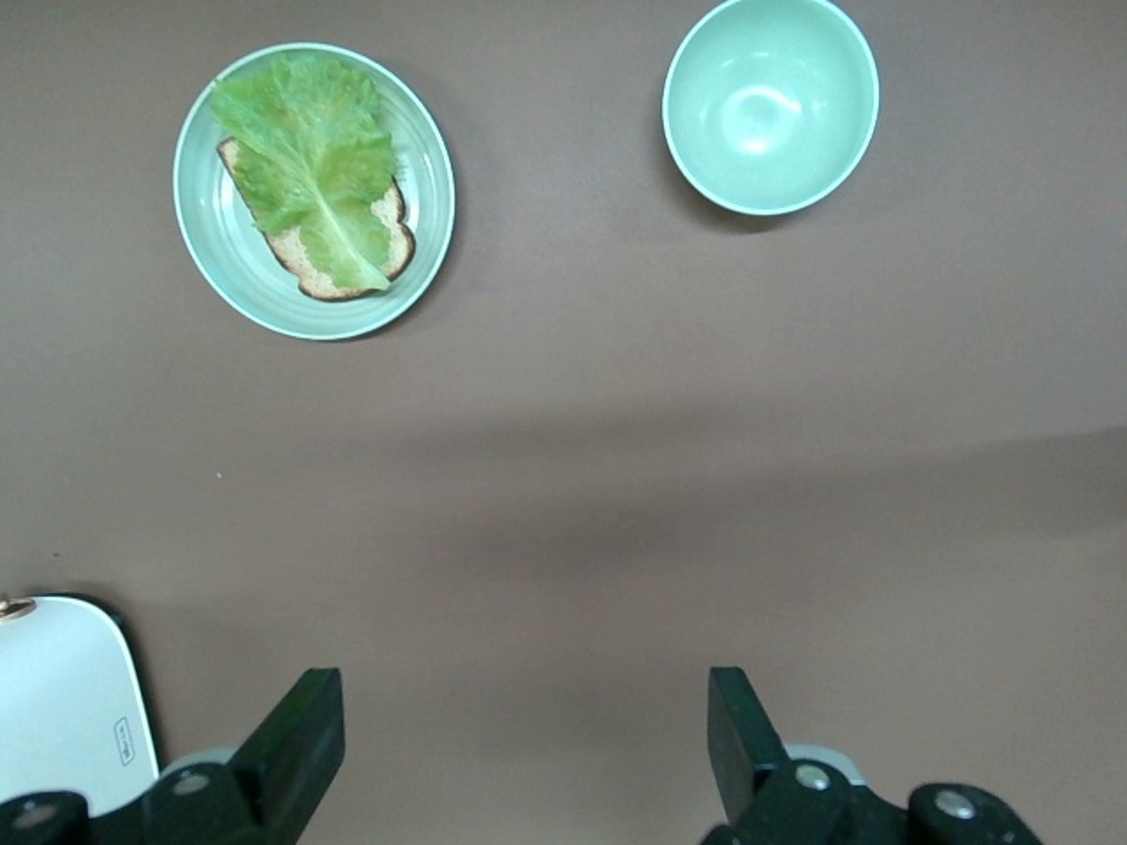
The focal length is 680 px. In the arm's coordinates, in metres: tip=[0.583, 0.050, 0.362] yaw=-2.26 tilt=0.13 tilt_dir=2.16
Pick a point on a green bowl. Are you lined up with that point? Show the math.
Green bowl: pixel (772, 87)
Where the gripper would land: (574, 408)
Error right in the image ≈ 0.138 m
Error up in the image ≈ 0.224 m
Image right, in the arm's axes = (cos(yaw), sin(yaw)) = (cos(-2.26), sin(-2.26)) = (-0.636, -0.772)
Image up, in the arm's axes = (-sin(yaw), cos(yaw)) = (0.772, -0.636)
Move = error right × image right + error up × image up = 0.138 × (-0.636, -0.772) + 0.224 × (0.772, -0.636) = (0.085, -0.249) m
Target = tip + move = (0.583, 0.050) + (0.085, -0.249) = (0.668, -0.199) m
Length of the move = √(0.085² + (-0.249)²) = 0.263 m
Lined up (within 0.02 m)? 0.263 ≥ 0.02, so no
